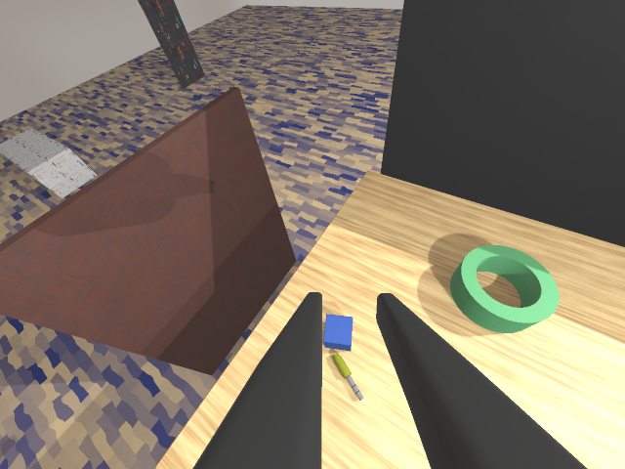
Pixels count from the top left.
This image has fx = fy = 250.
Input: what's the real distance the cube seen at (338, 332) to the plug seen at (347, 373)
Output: 5.2 cm.
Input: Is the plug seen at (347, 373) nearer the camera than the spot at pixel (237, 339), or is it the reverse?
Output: The plug seen at (347, 373).
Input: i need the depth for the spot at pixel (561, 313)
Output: 35.0 cm.
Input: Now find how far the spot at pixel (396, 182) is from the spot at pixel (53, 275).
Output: 67.2 cm.
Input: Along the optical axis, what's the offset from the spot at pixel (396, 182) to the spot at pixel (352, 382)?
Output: -21.3 cm.
